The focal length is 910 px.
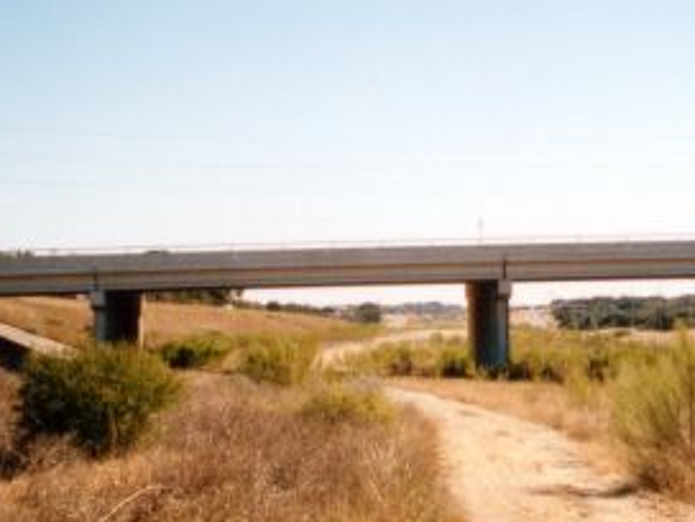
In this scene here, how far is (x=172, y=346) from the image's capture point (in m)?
48.8

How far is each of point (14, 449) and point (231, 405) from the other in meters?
5.33

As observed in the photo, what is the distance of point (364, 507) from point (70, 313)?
64853 mm

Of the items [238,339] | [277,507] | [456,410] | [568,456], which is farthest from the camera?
[238,339]

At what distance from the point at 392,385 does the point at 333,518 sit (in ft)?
91.1

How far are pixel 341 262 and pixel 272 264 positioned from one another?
346 cm

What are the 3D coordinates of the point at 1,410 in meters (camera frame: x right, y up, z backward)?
(-6.09, -2.68, -17.05)

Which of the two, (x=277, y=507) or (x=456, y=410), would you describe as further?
(x=456, y=410)

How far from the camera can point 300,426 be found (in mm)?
17742

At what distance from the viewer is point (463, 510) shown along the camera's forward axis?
13438mm

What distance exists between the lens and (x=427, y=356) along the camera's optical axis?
165 ft

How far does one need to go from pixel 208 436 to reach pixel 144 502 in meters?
4.45

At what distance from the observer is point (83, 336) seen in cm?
6188

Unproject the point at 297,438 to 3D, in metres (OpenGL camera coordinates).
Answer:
(-0.81, -3.01, -15.58)

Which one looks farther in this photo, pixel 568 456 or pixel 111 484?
pixel 568 456

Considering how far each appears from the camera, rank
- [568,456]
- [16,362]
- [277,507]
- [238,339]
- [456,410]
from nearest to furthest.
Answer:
[277,507] < [568,456] < [456,410] < [16,362] < [238,339]

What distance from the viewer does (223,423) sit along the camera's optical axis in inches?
663

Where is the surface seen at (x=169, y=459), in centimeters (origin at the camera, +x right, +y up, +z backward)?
(-247, -280, -1322)

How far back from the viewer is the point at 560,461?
18.9 meters

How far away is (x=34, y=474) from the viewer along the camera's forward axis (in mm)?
13430

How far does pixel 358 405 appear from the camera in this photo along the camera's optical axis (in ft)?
69.7

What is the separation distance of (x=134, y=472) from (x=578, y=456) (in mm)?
10501
